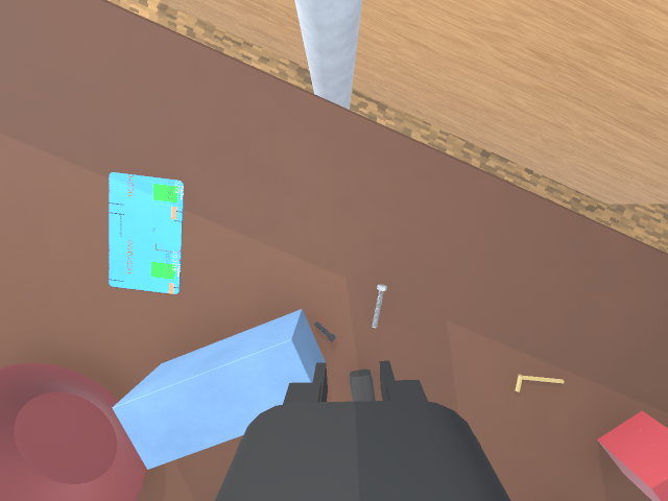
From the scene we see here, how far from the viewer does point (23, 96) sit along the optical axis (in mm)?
203

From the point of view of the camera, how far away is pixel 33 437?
0.787ft

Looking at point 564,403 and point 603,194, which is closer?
point 564,403

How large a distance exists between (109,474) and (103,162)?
0.255m

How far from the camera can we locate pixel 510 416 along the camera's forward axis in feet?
0.773

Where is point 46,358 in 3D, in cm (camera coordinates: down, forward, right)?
(8.7, 23.3, -23.2)

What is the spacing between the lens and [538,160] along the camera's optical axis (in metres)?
0.884

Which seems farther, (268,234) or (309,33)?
(309,33)

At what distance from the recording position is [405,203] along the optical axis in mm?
210

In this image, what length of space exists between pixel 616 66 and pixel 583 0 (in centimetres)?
14.2

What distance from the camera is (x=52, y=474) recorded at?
24.5cm

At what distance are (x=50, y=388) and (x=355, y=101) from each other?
984 mm

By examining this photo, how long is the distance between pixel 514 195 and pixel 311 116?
15.6cm

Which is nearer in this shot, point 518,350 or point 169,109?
point 169,109

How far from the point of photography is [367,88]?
2.934ft

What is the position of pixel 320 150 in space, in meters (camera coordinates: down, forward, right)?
(-0.071, 0.206, -0.009)

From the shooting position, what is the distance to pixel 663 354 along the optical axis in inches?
8.89
